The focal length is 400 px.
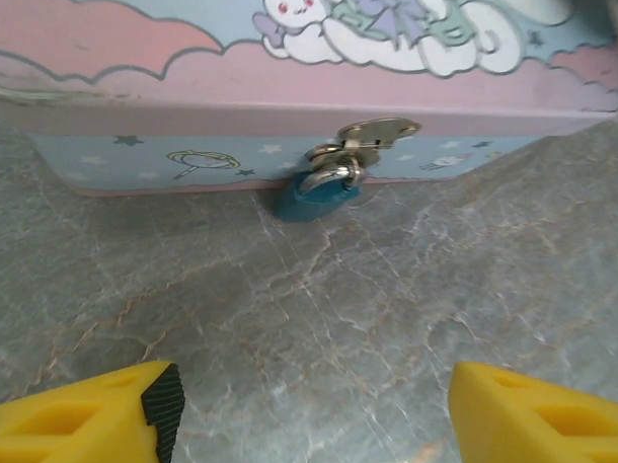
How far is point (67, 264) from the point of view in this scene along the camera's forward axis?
12.8 centimetres

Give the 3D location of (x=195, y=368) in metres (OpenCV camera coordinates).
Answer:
(-0.039, 0.047, 0.136)

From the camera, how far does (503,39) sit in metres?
0.11

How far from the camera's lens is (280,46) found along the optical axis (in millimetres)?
83

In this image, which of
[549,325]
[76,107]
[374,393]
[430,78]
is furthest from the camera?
[549,325]

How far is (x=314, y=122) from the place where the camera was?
0.295 feet

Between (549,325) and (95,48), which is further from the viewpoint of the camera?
(549,325)

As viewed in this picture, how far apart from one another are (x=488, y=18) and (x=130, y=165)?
104 mm

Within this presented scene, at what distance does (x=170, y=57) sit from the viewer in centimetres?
7.5

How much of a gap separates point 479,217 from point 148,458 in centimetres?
16.7

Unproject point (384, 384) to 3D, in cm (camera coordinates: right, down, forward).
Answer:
(3.0, 6.1, 15.8)

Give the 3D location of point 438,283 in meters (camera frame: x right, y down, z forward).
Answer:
(0.057, 0.023, 0.175)

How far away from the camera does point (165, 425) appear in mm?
87

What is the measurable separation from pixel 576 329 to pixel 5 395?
0.24m

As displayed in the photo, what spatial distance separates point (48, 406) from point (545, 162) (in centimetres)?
23.4

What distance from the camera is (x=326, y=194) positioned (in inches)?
5.24

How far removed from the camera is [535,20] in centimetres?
11.2

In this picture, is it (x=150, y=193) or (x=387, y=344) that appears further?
(x=387, y=344)

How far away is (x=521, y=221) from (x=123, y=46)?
0.626 ft

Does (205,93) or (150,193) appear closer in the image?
(205,93)

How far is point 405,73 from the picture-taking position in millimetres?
93

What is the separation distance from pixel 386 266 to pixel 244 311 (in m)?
0.06

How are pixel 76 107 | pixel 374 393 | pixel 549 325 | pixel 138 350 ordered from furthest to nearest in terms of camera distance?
pixel 549 325, pixel 374 393, pixel 138 350, pixel 76 107
